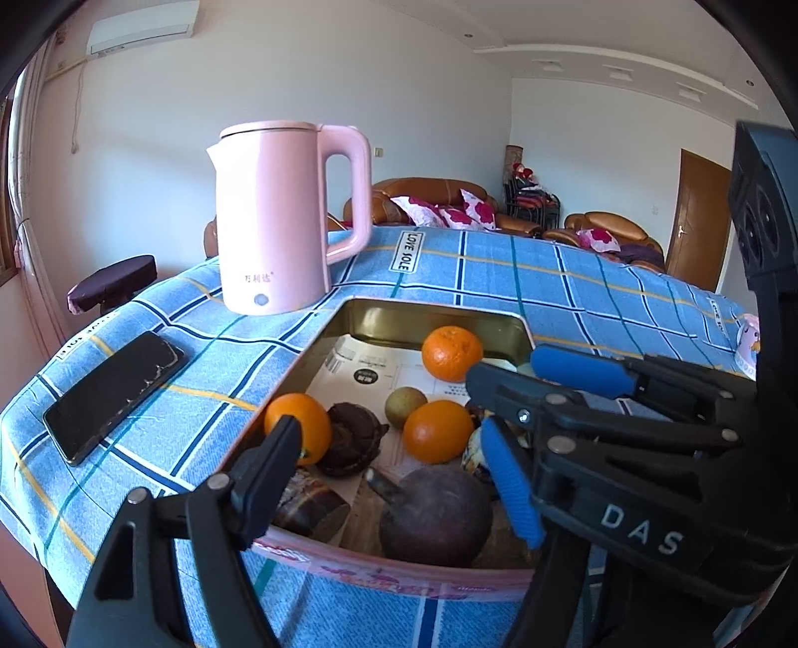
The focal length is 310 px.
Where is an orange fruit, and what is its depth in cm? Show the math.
Location: (450, 349)
Endpoints: (432, 375), (467, 330)
Size in the image = sqrt((467 - 432)**2 + (375 - 330)**2) = 57 px
True size ~ 4.3 cm
Depth = focal length * true size / size in the image = 310 * 4.3 / 57 = 23.4 cm
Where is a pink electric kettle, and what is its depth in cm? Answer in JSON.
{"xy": [275, 255], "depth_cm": 30.1}
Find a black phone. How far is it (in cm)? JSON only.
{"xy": [142, 356], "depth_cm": 21.8}
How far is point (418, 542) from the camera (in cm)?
9.2
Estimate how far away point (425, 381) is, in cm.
23.2
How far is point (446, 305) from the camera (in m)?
0.24
